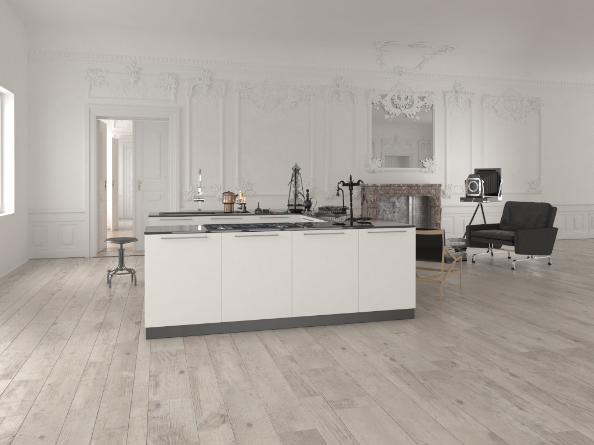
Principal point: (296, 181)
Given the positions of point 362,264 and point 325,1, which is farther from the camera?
point 325,1

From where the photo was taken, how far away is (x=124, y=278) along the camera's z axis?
6.84m

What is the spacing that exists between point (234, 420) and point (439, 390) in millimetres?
1292

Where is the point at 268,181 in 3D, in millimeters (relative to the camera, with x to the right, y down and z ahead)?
(-524, 2, 9548)

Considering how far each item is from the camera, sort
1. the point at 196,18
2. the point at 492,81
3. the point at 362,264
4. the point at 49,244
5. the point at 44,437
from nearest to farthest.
the point at 44,437, the point at 362,264, the point at 196,18, the point at 49,244, the point at 492,81

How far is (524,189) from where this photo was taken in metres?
11.0

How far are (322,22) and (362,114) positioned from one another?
7.88ft

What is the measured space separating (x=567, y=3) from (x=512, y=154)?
4.24 meters

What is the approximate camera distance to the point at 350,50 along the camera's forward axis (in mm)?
9700

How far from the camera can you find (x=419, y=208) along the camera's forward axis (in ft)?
33.9

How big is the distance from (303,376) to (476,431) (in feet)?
3.82

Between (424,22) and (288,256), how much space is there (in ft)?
17.2

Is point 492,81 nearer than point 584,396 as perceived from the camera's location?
No

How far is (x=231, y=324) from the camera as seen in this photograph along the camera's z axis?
14.4 ft

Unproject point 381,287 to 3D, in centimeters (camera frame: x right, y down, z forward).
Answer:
(78, 98, 476)

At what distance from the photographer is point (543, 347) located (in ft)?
13.2

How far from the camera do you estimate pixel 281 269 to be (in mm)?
4502

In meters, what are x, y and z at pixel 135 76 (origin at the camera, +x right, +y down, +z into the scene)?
(-2.80, -1.82, 8.89)

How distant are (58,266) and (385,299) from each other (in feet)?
17.7

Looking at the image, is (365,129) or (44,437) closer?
(44,437)

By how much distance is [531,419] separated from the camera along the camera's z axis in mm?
2815

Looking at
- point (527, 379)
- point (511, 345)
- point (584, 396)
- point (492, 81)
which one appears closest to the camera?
point (584, 396)

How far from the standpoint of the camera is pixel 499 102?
10.8 metres
